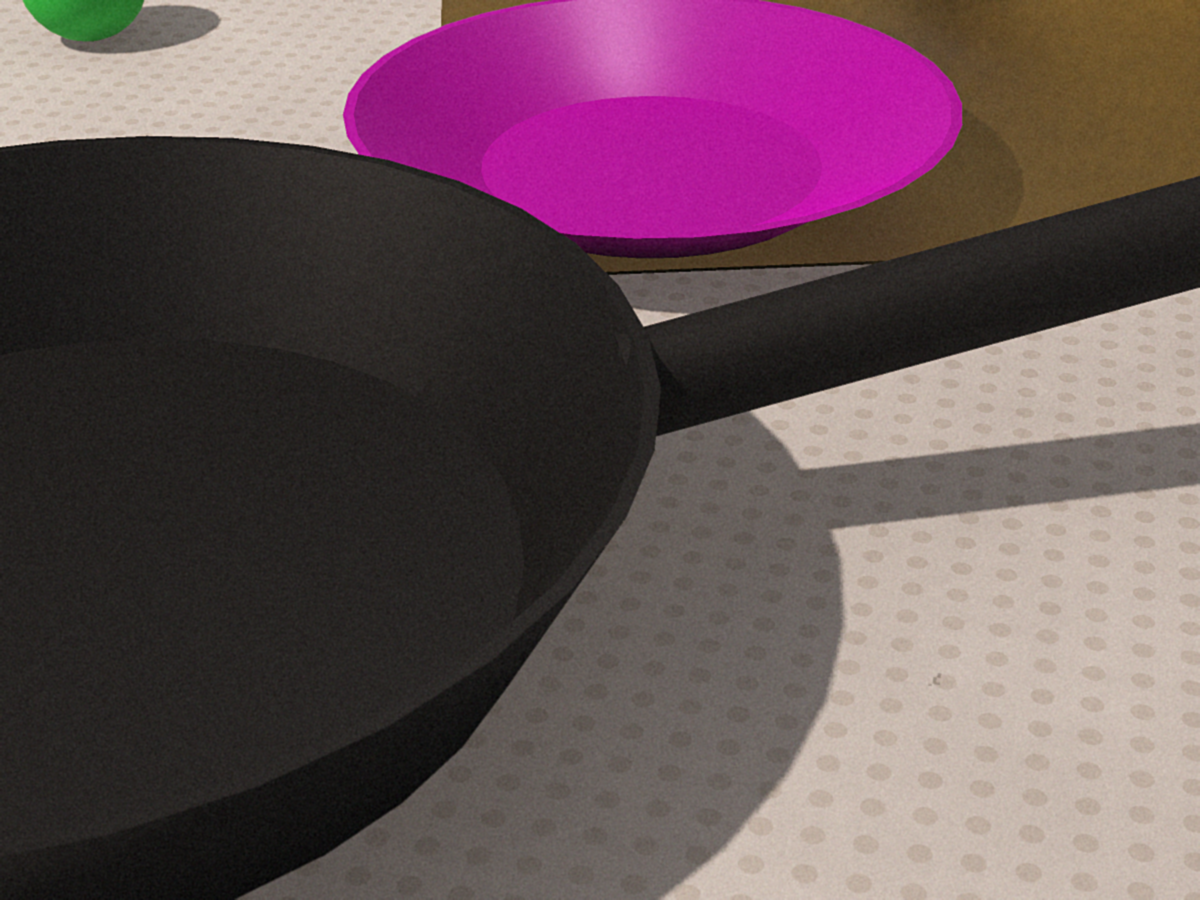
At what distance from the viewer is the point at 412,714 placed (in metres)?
0.27

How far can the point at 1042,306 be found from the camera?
35.7 centimetres

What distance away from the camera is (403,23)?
2.059 feet

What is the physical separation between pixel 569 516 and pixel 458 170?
0.616 ft

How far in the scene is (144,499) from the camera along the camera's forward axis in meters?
0.38

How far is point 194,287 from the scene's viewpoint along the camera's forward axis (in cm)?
43.8

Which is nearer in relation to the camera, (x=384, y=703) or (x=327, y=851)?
(x=327, y=851)

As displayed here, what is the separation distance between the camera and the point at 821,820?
1.013 ft

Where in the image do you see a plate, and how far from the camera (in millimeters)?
(660,117), 545 millimeters

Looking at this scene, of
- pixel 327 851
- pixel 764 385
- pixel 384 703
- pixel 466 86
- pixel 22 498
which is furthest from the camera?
pixel 466 86

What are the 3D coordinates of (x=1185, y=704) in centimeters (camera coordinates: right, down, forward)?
(10.7, 4.6, 33.2)

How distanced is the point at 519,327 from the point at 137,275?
0.10m

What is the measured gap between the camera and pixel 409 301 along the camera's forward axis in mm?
419

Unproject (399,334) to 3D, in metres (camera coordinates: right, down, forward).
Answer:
(-0.046, -0.027, 0.421)

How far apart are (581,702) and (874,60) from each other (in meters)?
0.28

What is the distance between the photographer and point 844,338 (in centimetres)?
35.4

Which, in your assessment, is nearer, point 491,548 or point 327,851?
point 327,851

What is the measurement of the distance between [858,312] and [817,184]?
15.8 cm
